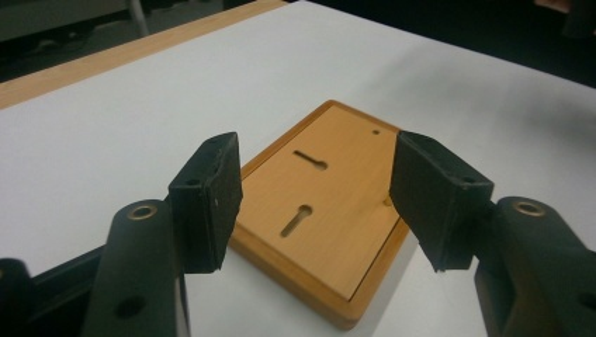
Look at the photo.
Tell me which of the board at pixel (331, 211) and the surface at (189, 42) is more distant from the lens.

surface at (189, 42)

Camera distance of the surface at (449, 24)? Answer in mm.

554

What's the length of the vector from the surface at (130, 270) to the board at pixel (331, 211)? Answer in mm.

166

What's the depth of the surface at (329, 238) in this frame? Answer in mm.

197

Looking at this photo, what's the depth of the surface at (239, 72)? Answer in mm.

369

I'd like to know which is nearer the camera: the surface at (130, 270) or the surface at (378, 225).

surface at (130, 270)

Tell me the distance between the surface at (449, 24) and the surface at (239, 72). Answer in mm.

420

